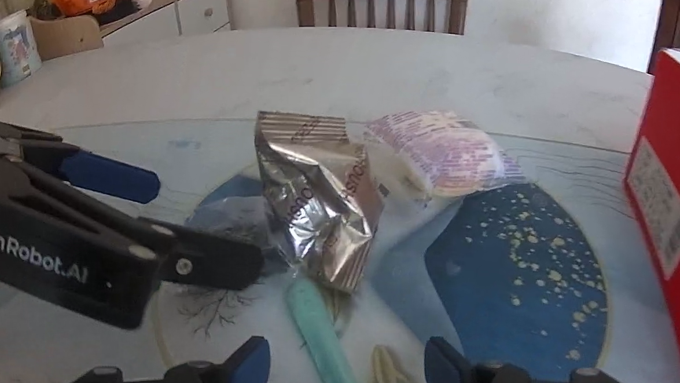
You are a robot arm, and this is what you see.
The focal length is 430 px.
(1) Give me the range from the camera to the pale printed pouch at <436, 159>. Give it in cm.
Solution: 23.0 centimetres
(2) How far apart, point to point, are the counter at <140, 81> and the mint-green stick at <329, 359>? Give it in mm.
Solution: 448 millimetres
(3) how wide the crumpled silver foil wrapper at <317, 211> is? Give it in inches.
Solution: 2.2 inches
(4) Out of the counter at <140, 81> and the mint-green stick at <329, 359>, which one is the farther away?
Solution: the counter
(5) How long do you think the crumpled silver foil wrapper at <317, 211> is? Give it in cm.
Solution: 9.4 centimetres
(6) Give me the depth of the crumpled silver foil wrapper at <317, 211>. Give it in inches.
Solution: 8.1 inches
